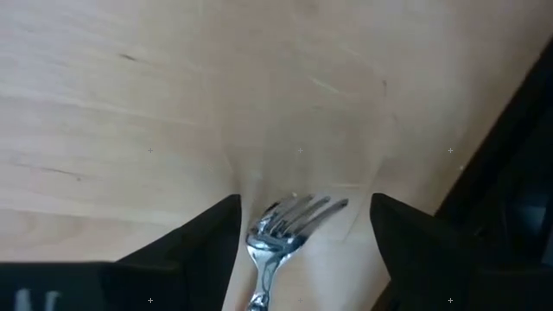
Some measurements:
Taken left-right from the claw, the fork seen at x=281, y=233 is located 9mm left.
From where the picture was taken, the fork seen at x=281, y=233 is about 117mm away.
